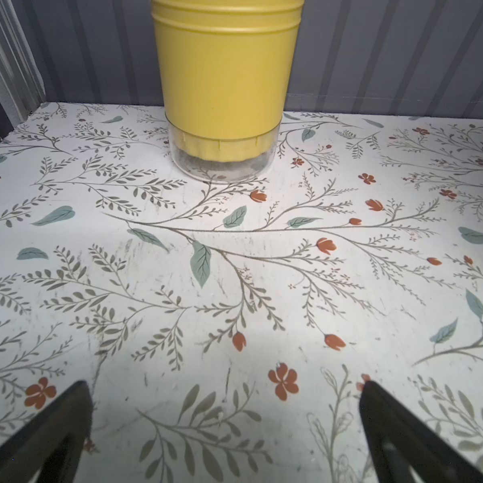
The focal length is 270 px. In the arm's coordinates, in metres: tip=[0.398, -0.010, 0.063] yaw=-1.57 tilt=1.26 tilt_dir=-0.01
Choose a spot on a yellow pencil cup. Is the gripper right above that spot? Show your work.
Yellow pencil cup: pixel (225, 42)
Spot straight below the gripper: (219, 432)
Error right in the image ≈ -0.003 m
Error up in the image ≈ 0.169 m
Image right, in the arm's axes = (cos(yaw), sin(yaw)) = (cos(-1.57), sin(-1.57)) = (0.001, -1.000)
Image up, in the arm's axes = (-sin(yaw), cos(yaw)) = (1.000, 0.001)
Move = error right * image right + error up * image up = -0.003 * (0.001, -1.000) + 0.169 * (1.000, 0.001) = (0.169, 0.003) m
New position = tip + move = (0.398, -0.010) + (0.169, 0.003) = (0.567, -0.007) m
Length of the move = sqrt(0.169^2 + 0.003^2) = 0.169 m
Lined up (within 0.02 m)? 0.169 >= 0.02, so no
